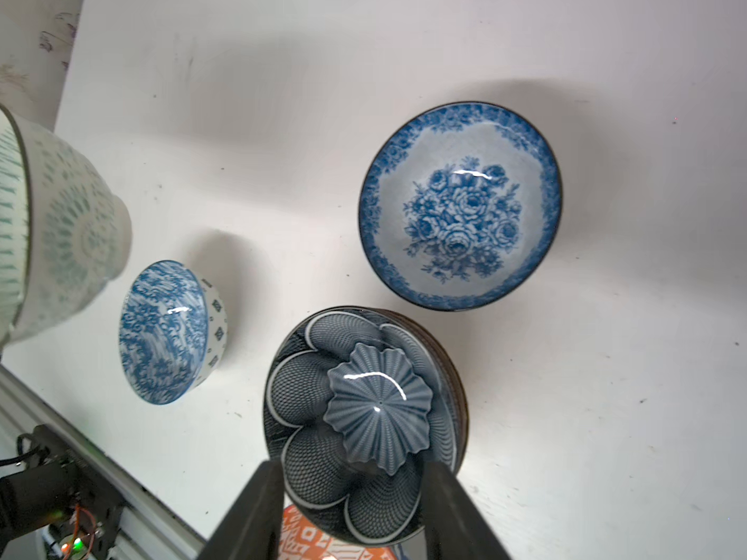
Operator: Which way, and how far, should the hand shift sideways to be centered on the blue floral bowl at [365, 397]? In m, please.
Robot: right by 0.012
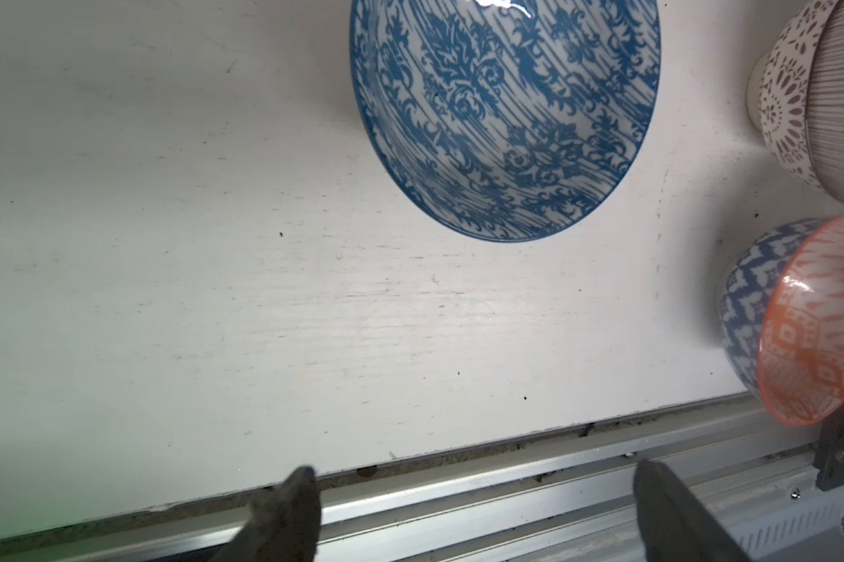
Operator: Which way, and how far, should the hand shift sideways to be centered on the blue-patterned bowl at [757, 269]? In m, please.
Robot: right by 0.149
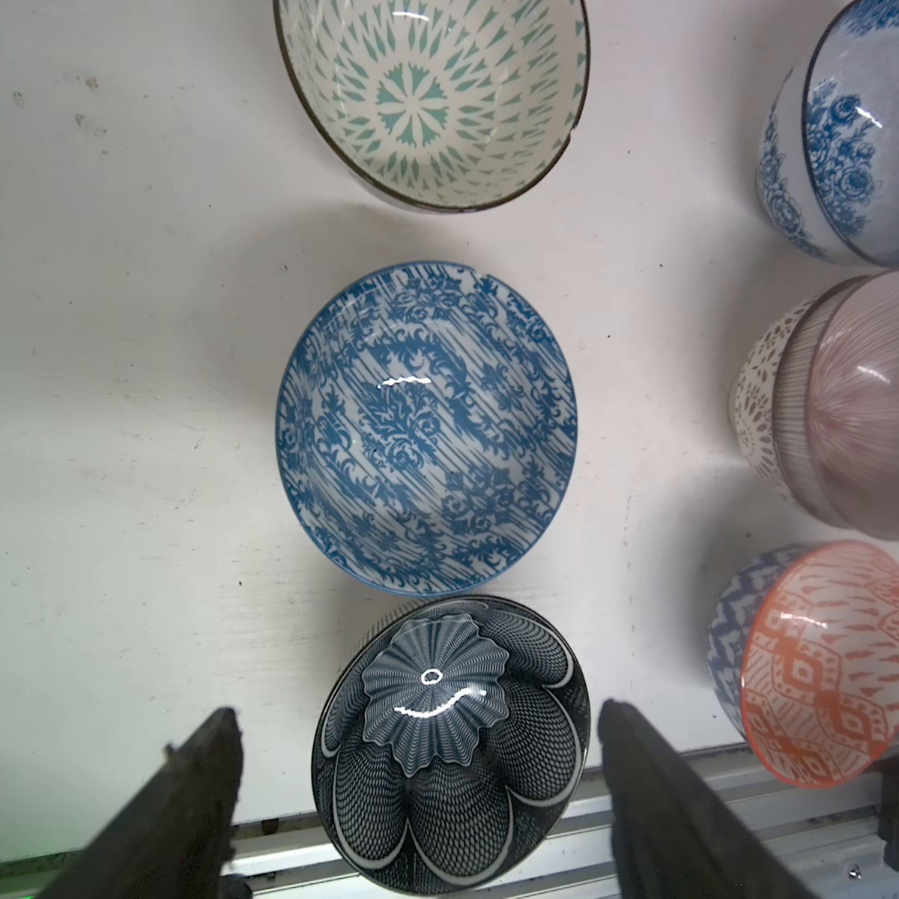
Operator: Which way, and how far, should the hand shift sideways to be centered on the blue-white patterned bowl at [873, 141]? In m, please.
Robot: right by 0.248
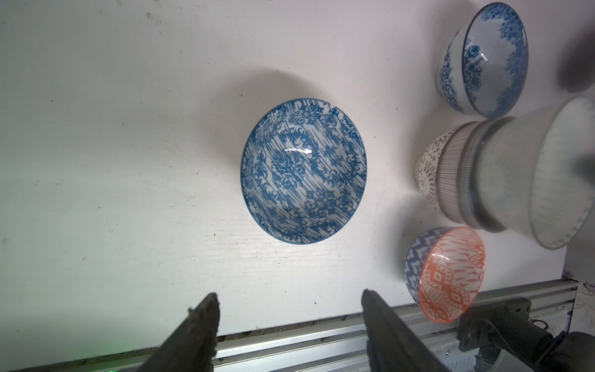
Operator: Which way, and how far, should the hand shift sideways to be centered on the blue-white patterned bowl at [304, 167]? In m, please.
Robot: right by 0.012
